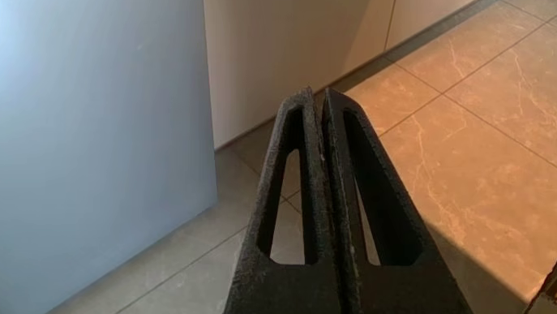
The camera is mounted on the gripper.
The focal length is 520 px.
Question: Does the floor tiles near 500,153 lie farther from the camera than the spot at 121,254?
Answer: yep

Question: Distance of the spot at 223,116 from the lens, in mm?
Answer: Maybe 1162 mm.

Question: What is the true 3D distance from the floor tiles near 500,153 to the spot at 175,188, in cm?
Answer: Around 82.6 cm.

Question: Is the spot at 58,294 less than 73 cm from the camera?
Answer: nope

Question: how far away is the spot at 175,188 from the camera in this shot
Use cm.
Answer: Roughly 105.3 cm.

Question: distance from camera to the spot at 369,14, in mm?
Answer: Its depth is about 1304 mm.

